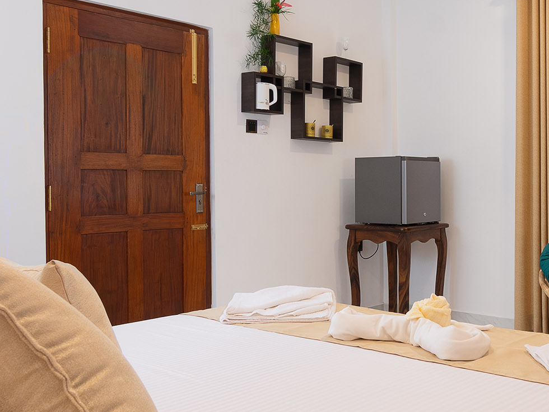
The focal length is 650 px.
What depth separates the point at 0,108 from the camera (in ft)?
10.7

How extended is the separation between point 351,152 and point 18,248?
7.88 ft

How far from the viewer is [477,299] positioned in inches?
179

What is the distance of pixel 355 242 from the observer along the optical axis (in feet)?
15.1

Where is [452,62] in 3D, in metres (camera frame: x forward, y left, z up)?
(4.66, -1.32, 1.06)

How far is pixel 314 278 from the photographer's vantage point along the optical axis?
15.1ft

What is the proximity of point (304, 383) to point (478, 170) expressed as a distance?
324 centimetres

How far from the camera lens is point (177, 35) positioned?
12.9 ft

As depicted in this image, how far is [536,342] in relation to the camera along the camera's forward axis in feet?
6.30

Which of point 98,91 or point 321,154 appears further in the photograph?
point 321,154

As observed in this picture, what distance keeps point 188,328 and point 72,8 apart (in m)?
1.92

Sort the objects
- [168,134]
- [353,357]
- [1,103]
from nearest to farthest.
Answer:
[353,357] → [1,103] → [168,134]

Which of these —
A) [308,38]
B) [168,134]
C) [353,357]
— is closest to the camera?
[353,357]

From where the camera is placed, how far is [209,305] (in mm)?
4035

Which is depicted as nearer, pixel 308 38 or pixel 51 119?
pixel 51 119

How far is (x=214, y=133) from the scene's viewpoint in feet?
13.3

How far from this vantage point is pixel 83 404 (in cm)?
78

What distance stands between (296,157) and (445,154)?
1.13 meters

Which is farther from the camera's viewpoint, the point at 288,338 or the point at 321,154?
the point at 321,154

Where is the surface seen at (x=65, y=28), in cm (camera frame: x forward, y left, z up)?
(348, 98, 88)

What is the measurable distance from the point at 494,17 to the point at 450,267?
6.07 ft

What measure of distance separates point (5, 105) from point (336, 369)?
7.25 feet

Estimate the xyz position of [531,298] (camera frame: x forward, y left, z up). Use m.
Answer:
(4.09, -1.69, -0.61)
